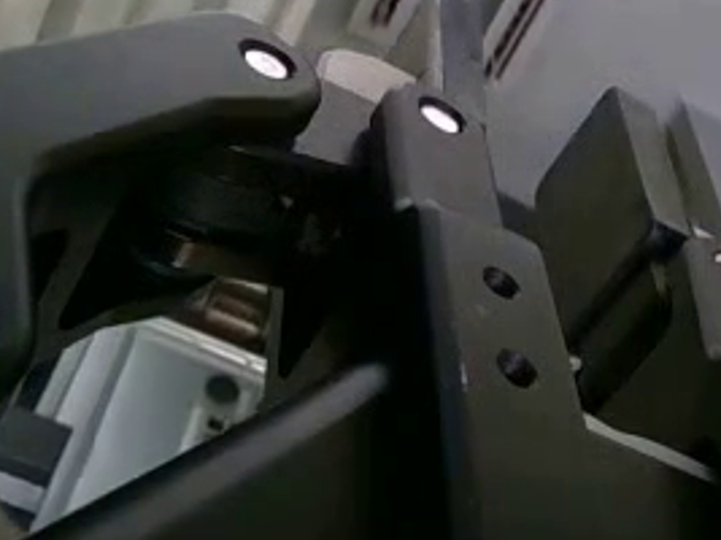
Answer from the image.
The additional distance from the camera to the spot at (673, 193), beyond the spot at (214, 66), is 30mm.
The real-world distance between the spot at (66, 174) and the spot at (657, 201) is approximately 73mm.
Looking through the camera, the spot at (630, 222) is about 128mm away.
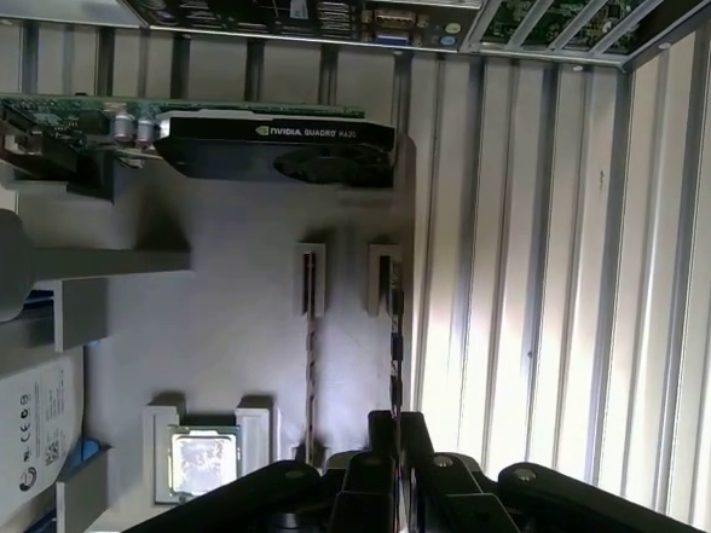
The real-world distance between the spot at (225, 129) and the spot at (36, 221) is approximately 141mm.
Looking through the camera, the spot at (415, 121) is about 251mm away.
